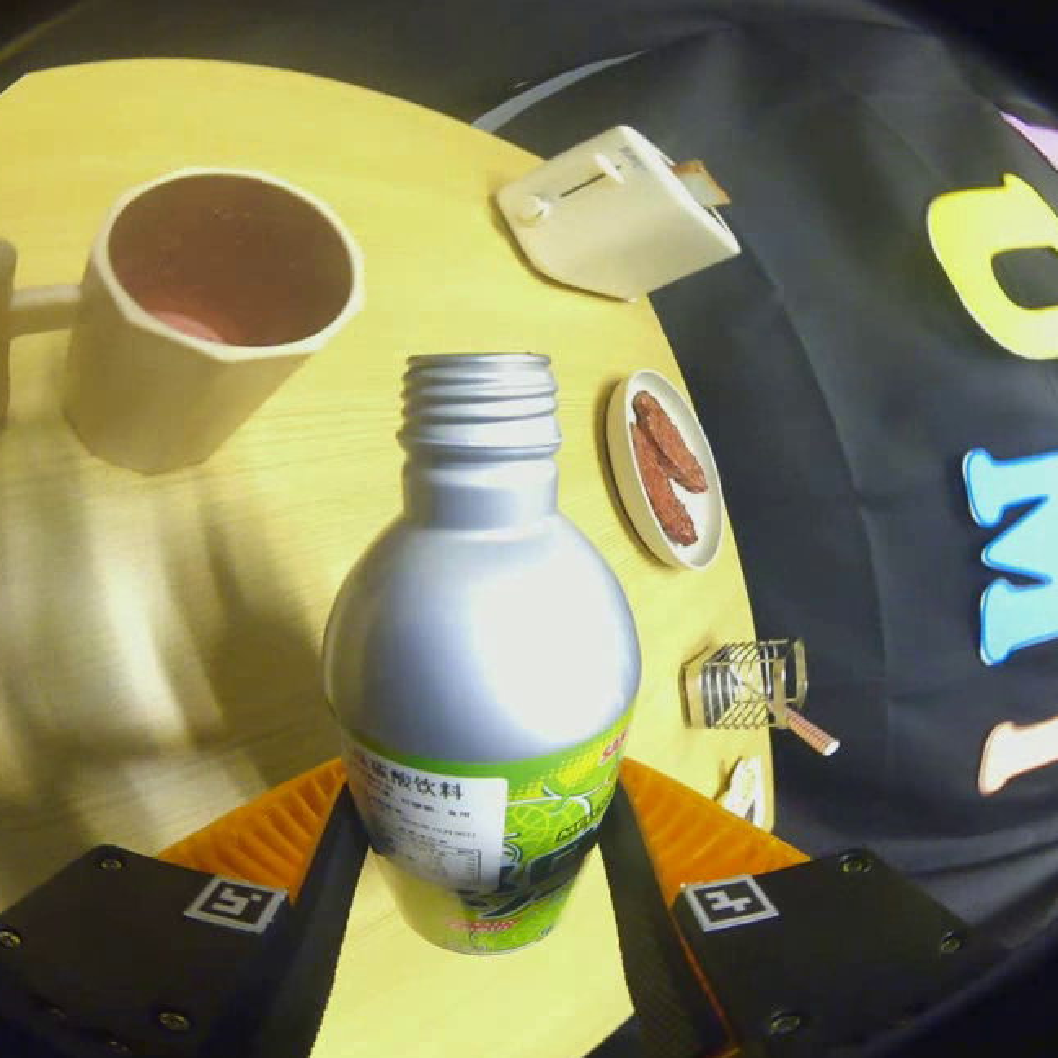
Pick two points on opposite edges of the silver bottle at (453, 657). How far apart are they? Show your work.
Physical size ≈ 5.8 cm
Edges: (327, 693), (630, 607)
Size in the image = √((630 − 327)² + (693 − 607)²) = 315 px
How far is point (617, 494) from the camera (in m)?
0.427
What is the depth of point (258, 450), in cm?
22.7
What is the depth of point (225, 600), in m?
0.202
